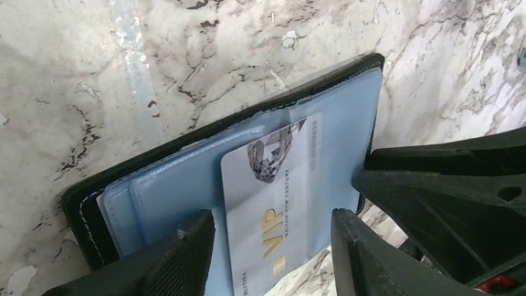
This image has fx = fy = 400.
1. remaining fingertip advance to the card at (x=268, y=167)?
about 2.1 centimetres
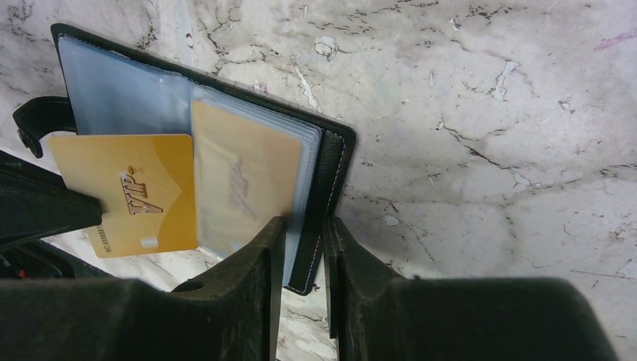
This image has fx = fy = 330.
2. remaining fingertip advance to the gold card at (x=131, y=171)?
about 1.9 centimetres
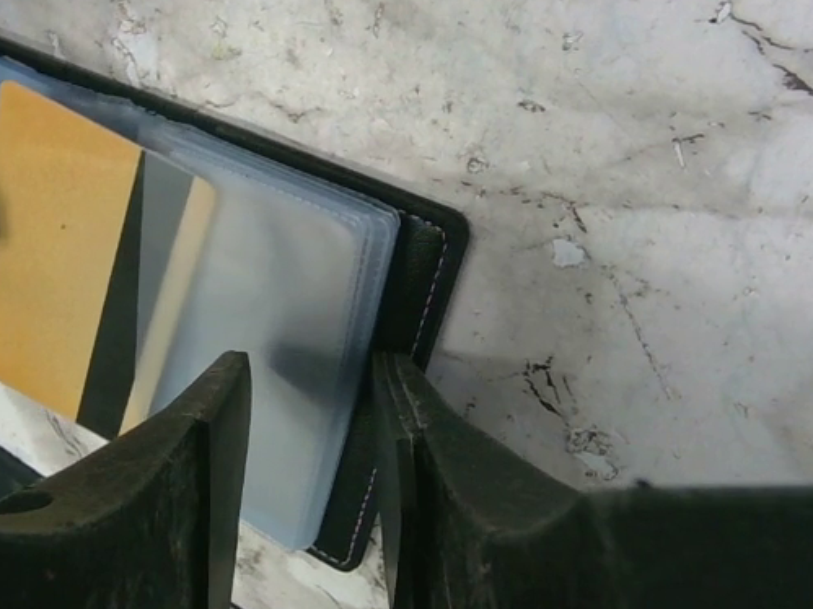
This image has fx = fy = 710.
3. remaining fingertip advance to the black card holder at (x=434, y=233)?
about 1.4 centimetres
